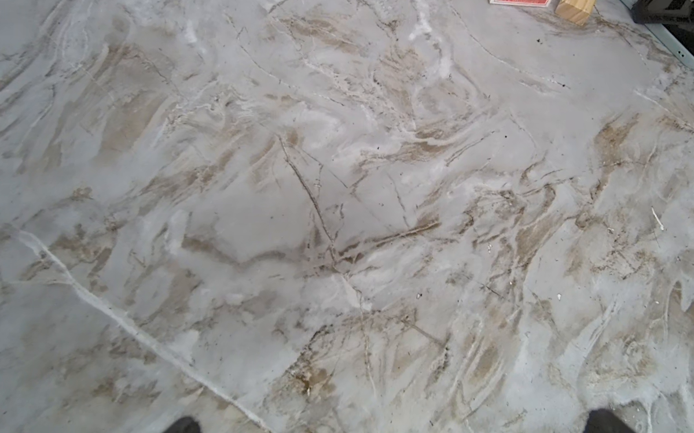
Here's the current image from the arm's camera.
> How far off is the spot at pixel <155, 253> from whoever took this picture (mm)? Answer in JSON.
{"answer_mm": 282}
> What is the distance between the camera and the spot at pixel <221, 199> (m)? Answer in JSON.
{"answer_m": 0.295}
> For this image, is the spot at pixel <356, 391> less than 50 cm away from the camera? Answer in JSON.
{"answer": true}
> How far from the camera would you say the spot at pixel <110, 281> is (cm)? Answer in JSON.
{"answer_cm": 27.5}
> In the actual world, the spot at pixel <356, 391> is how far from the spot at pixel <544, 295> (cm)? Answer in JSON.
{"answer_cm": 14.7}
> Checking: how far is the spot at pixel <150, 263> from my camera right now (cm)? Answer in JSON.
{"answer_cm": 27.9}
